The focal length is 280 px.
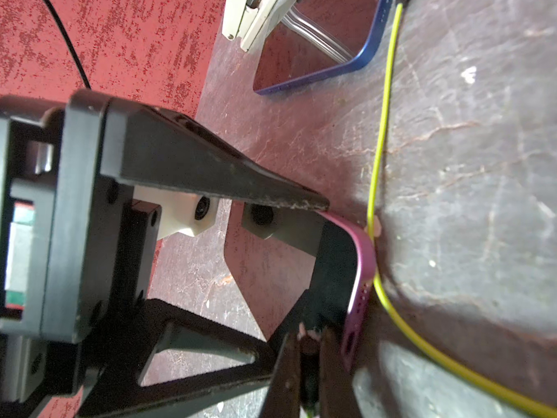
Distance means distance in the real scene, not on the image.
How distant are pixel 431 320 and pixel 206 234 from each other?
26.0cm

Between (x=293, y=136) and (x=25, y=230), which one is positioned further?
(x=293, y=136)

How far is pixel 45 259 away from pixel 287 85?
0.162m

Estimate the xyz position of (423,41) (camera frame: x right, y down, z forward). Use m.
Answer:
(0.059, -0.064, 0.105)

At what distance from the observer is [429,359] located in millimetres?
81

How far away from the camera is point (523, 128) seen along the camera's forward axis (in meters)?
0.069

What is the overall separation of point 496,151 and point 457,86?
0.092 feet

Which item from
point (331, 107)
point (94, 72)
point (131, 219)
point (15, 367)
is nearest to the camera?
point (15, 367)

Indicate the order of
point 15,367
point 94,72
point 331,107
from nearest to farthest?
1. point 15,367
2. point 331,107
3. point 94,72

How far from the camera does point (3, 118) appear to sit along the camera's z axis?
0.255 feet

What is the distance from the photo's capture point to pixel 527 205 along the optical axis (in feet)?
0.214

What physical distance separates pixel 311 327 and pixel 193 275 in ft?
0.784

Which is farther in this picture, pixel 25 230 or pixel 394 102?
pixel 394 102

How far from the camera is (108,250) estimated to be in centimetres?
10.1

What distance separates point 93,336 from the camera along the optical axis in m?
0.121

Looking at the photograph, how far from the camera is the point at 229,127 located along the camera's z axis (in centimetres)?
33.2

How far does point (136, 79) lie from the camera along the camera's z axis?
0.562 m

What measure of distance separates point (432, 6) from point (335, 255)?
0.102m

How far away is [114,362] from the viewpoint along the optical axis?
123 millimetres

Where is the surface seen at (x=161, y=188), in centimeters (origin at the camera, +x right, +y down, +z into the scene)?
(-3.4, -0.6, 8.7)

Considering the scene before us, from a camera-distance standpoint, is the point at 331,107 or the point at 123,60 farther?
the point at 123,60

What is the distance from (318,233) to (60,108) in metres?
0.093

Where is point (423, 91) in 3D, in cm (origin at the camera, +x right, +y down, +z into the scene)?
(5.6, -4.2, 10.0)
